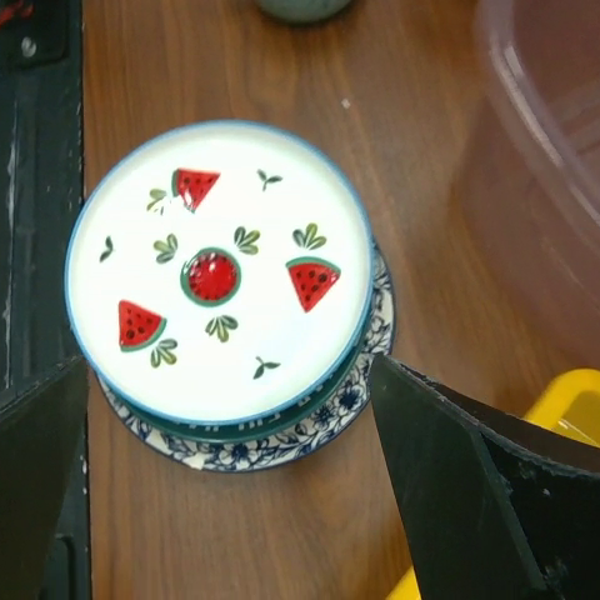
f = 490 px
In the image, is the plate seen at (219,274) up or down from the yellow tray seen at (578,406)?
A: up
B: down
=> A
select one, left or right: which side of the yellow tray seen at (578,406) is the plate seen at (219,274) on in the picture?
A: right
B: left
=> B
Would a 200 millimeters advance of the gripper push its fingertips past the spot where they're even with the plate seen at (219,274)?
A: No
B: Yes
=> B
